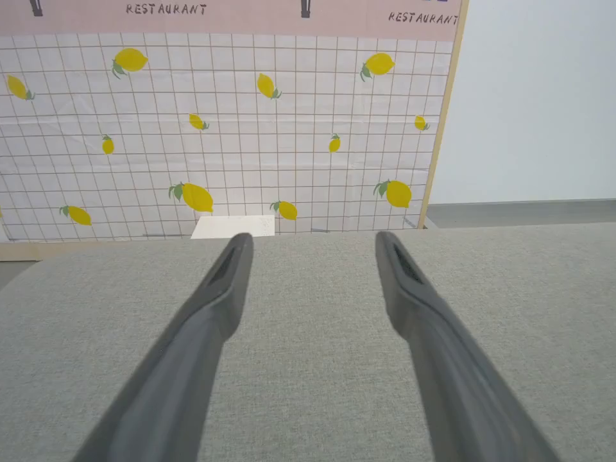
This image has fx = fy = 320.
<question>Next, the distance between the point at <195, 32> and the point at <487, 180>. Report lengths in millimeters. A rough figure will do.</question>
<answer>Approx. 1024 mm.</answer>
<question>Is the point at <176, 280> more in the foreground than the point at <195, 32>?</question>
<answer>Yep.</answer>
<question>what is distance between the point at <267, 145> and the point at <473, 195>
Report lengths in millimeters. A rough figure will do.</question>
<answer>Approx. 784 mm.</answer>
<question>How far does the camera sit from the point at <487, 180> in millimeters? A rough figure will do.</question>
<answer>Approx. 1123 mm.</answer>
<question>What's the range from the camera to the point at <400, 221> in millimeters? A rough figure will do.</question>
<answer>Approx. 950 mm.</answer>
